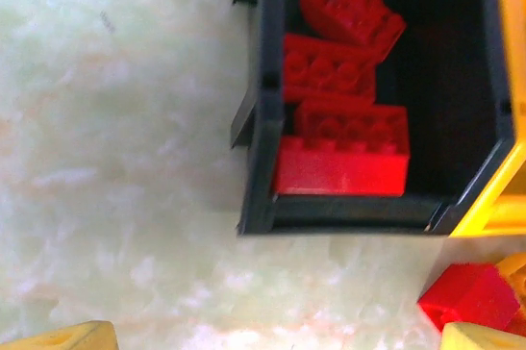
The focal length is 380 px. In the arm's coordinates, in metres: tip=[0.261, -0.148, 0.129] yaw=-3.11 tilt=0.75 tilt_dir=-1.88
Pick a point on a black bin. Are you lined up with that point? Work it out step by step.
Black bin: pixel (259, 113)
Where the gripper would land if lowered vertically: (215, 293)
Error right in the image ≈ 0.002 m
Error up in the image ≈ 0.069 m
Image right, in the arm's axes = (cos(yaw), sin(yaw)) = (cos(-3.11), sin(-3.11)) = (-1.000, -0.032)
Image up, in the arm's axes = (-sin(yaw), cos(yaw)) = (0.032, -1.000)
Move = error right × image right + error up × image up = 0.002 × (-1.000, -0.032) + 0.069 × (0.032, -1.000) = (0.000, -0.069) m
New position = tip + move = (0.261, -0.148) + (0.000, -0.069) = (0.261, -0.217) m
Length of the move = √(0.000² + (-0.069)²) = 0.069 m
Lined up (within 0.02 m)? 0.069 ≥ 0.02, so no
